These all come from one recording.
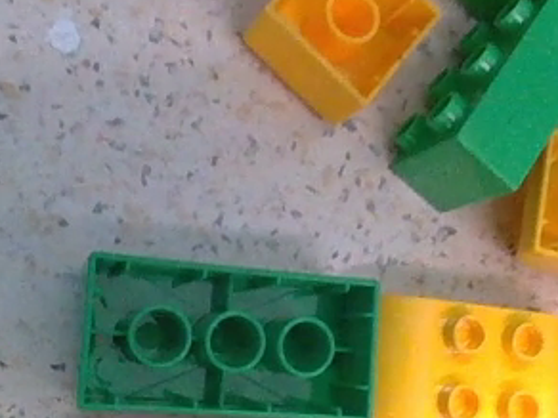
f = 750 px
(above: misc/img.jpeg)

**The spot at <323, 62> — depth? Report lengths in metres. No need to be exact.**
0.17m

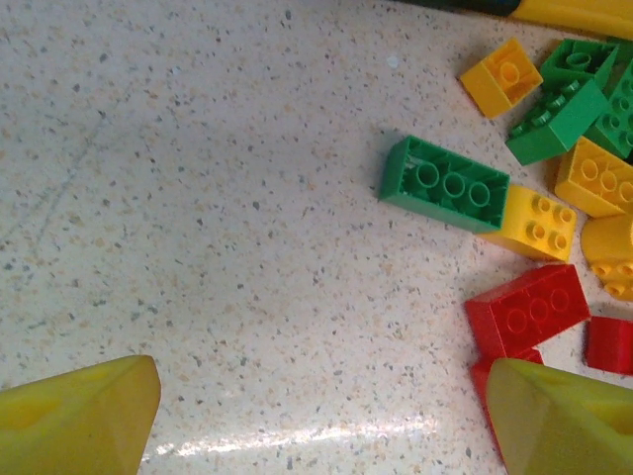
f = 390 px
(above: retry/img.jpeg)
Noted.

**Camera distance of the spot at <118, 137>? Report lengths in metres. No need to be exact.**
0.17m

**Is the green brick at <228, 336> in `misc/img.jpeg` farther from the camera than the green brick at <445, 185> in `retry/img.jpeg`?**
no

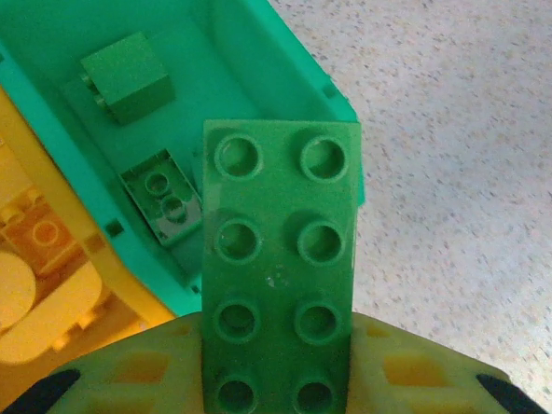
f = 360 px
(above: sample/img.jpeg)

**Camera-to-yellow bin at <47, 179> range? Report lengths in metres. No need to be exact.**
0.15m

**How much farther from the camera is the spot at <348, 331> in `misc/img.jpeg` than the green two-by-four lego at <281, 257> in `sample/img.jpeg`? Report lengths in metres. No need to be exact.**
0.10m

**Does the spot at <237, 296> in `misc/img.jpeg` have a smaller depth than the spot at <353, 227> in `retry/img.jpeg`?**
yes

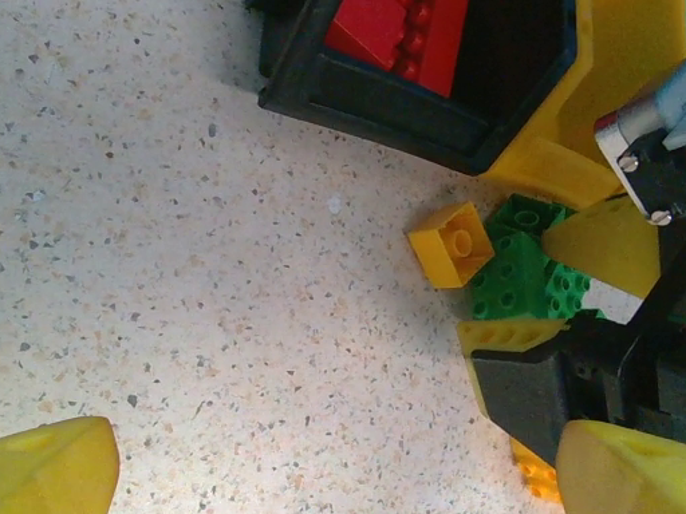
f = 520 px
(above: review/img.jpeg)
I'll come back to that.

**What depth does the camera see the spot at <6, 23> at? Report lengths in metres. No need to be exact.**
0.16m

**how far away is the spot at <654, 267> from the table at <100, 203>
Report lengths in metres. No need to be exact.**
0.24m

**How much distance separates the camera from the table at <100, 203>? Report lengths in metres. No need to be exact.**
0.18m

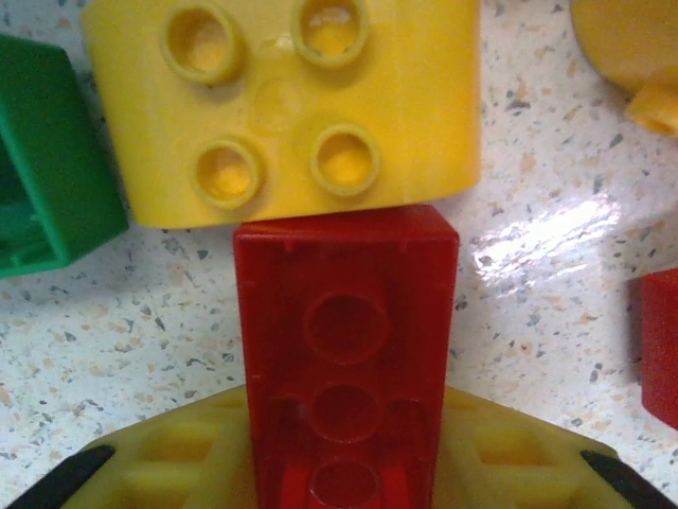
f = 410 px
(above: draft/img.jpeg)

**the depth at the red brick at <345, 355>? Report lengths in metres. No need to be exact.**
0.06m

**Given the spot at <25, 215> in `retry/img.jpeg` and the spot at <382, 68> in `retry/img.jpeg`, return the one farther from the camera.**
the spot at <382, 68> in `retry/img.jpeg`

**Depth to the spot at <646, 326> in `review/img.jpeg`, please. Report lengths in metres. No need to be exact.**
0.17m

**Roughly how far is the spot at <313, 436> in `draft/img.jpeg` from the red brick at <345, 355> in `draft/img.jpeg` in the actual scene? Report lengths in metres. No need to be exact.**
0.02m

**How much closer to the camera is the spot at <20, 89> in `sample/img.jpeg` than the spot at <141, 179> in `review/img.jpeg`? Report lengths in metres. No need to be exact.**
0.04m

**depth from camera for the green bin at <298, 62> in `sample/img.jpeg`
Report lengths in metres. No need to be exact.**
0.17m

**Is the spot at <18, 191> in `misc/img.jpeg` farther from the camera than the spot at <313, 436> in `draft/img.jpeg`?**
yes

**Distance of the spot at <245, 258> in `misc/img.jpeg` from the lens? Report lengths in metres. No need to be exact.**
0.18m

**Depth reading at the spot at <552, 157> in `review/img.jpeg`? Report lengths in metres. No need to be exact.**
0.27m

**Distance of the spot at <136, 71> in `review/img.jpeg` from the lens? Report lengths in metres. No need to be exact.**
0.19m

